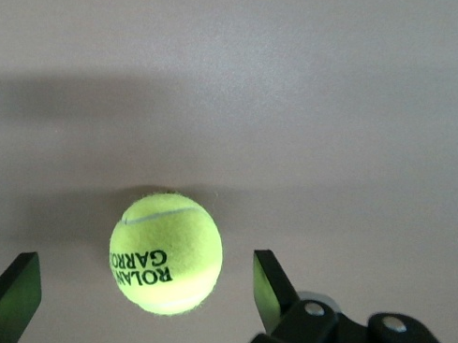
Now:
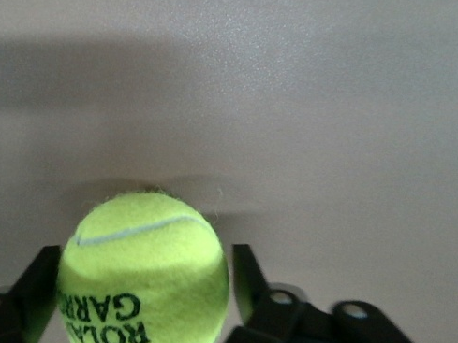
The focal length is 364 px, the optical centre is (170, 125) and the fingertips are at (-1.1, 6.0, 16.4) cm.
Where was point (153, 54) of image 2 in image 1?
[156, 85]
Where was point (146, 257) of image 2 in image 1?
[170, 229]
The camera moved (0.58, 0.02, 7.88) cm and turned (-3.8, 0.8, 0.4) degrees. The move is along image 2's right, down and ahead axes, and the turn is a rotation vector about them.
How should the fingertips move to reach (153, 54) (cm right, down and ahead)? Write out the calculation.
Match in image 1: (156, 85)
Lens distortion: small
Corrected for the turn = (156, 85) rotated by (3.8, -0.8, -0.4) degrees = (150, 60)
Disparity in y = 60 - 54 = 6 px, too small to triangulate
Depth: about 15.8 cm
Right of the camera = (x - centre x) * depth / focal length = (153 - 170) * 15.8 / 364 = -0.7 cm
Down from the camera = (y - centre y) * depth / focal length = (54 - 125) * 15.8 / 364 = -3.1 cm
From the fingertips = (right, down, depth) - fingertips = (-0.7, -3.1, 15.8) - (-1.1, 6.0, 16.4) = (0.4, -9.1, -0.6) cm
If I closed now, would that point be between the fingertips? no
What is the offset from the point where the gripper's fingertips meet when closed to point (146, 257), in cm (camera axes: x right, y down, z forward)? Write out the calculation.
Match in image 1: (170, 229)
Lens distortion: small
Corrected for the turn = (170, 229) rotated by (3.8, -0.8, -0.4) degrees = (166, 203)
Disparity in y = 203 - 257 = -54 px
Pixels from centre = 203 - 125 = 78 px
Depth = (focal length * move down - pixels from centre * move ahead) / disparity = (364 * 0.02 - 78 * 7.88) / (-54) = (7.28 - 614.64) / (-54) = -607.36 / (-54) = 11.2 cm
Right of the camera = (x - centre x) * depth / focal length = (146 - 170) * 11.2 / 364 = -0.7 cm
Down from the camera = (y - centre y) * depth / focal length = (257 - 125) * 11.2 / 364 = 4.1 cm
From the fingertips = (right, down, depth) - fingertips = (-0.7, 4.1, 11.2) - (-1.1, 6.0, 16.4) = (0.4, -1.9, -5.2) cm
If I closed now, would that point be between the fingertips? no
